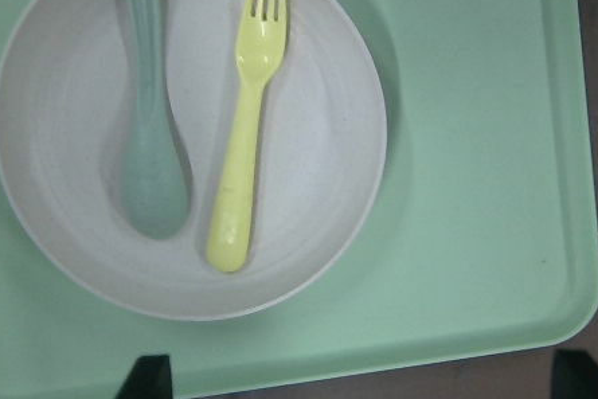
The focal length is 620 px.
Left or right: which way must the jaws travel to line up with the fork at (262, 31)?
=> My answer: left.
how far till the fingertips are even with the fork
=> Still 170 mm.
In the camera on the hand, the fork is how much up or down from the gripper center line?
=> Estimate: 99 mm up.
